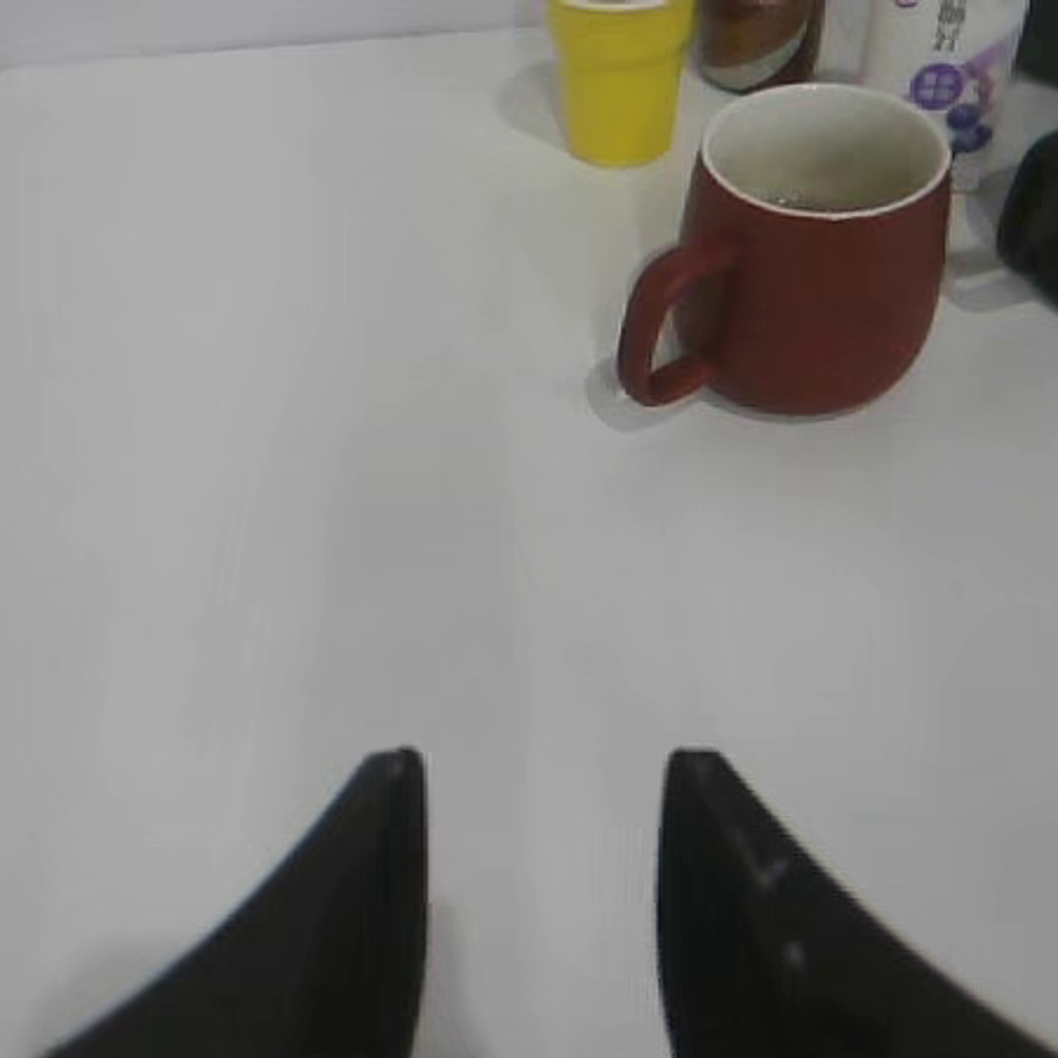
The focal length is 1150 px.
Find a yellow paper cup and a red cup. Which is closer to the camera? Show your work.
Yellow paper cup: pixel (619, 45), depth ~ 46.6 cm
Red cup: pixel (798, 283), depth ~ 36.1 cm
Depths: 36.1 < 46.6
Answer: red cup
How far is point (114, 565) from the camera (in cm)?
37.4
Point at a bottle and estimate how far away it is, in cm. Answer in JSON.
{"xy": [755, 45], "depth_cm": 52.7}
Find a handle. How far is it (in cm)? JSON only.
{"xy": [682, 269], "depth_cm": 36.0}
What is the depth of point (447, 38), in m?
0.603
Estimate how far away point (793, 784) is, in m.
0.307
